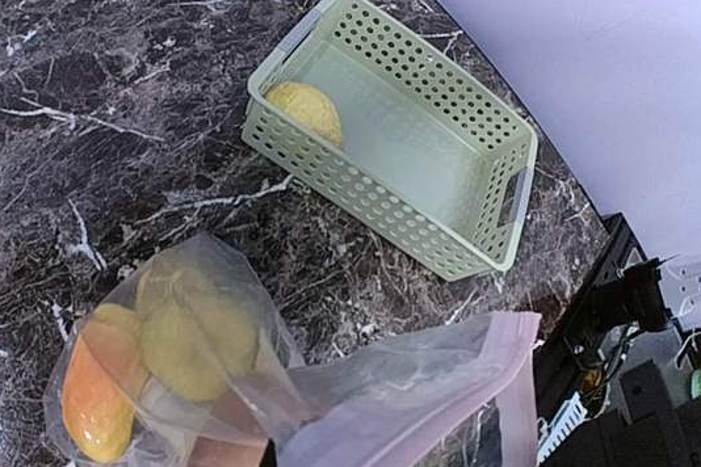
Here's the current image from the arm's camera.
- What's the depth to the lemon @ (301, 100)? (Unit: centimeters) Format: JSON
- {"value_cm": 39.7}
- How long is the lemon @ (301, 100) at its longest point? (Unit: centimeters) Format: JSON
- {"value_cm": 7.2}
